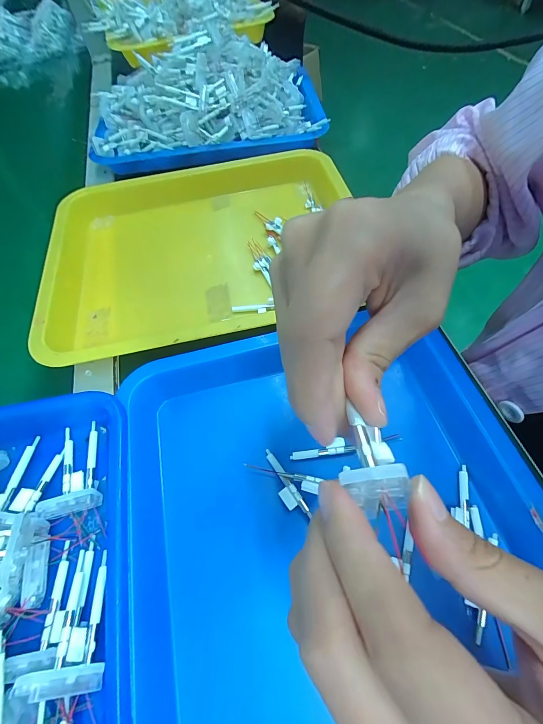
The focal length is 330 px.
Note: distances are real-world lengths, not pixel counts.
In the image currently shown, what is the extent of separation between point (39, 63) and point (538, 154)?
105.7cm

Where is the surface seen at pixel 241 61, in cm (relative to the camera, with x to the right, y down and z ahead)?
(-4.2, -41.0, 45.2)

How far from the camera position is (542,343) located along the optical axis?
0.737 feet

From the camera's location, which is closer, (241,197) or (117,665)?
(117,665)

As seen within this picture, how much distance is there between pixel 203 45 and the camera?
0.43m

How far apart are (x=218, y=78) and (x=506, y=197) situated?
0.40 meters

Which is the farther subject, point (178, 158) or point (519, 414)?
point (178, 158)

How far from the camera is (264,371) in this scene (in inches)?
11.10

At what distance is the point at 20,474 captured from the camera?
0.23 meters

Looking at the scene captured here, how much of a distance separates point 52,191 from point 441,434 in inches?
47.74

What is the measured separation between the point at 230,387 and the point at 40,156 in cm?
105.1

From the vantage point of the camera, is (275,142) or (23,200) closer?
(275,142)

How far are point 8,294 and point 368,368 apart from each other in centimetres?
127.0

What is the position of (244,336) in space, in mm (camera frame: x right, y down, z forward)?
(-23, -21, 280)

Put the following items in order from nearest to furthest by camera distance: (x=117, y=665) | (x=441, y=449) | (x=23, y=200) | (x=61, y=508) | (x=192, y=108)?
1. (x=117, y=665)
2. (x=61, y=508)
3. (x=441, y=449)
4. (x=192, y=108)
5. (x=23, y=200)

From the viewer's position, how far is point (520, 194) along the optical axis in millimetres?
220

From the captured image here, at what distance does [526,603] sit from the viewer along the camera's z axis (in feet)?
0.28

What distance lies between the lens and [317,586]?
89mm

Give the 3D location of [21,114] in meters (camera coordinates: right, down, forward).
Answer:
(-0.638, -0.633, 0.847)

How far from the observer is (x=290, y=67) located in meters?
0.52

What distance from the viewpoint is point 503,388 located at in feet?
0.88

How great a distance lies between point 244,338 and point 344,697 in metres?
0.23

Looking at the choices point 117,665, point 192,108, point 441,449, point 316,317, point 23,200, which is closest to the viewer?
point 316,317
